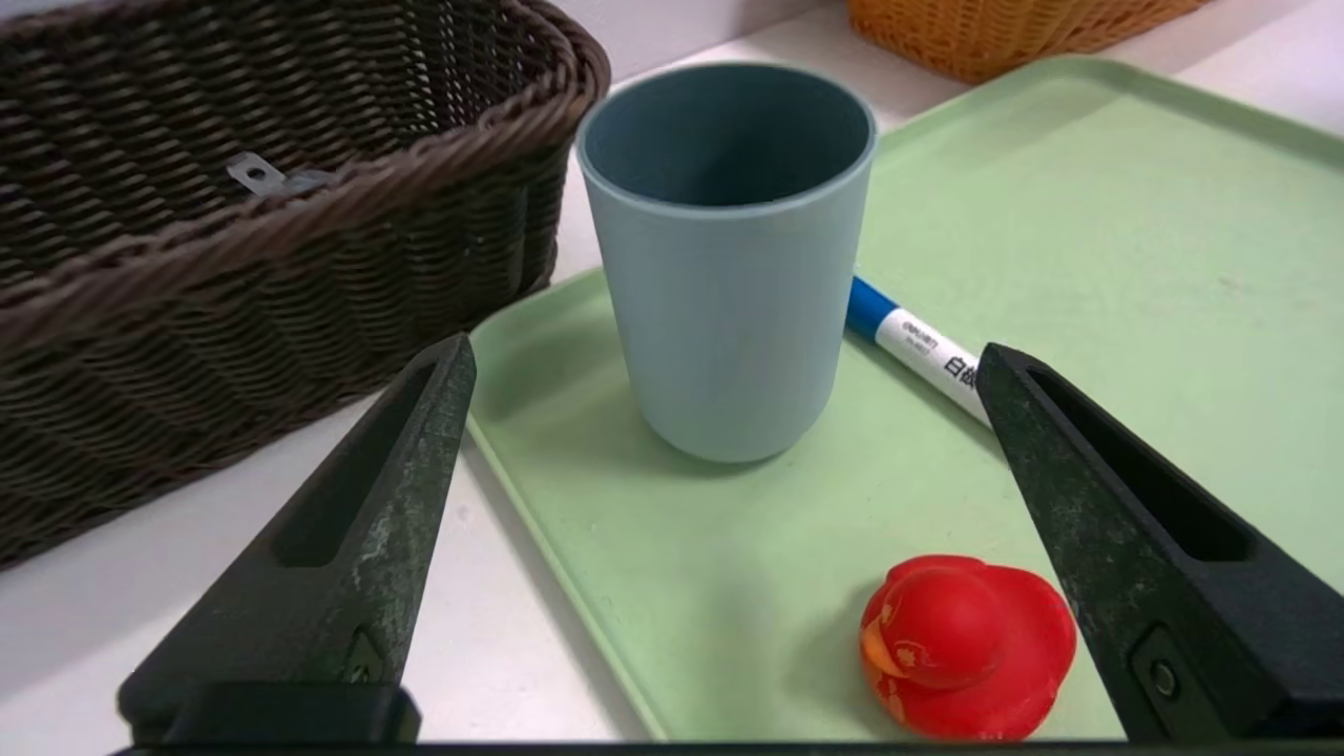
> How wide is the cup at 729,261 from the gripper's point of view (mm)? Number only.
65
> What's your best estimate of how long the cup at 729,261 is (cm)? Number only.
11.6
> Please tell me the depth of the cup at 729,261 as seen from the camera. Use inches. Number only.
6.0
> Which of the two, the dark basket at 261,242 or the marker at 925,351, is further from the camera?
marker
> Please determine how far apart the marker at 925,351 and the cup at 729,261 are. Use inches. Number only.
4.4
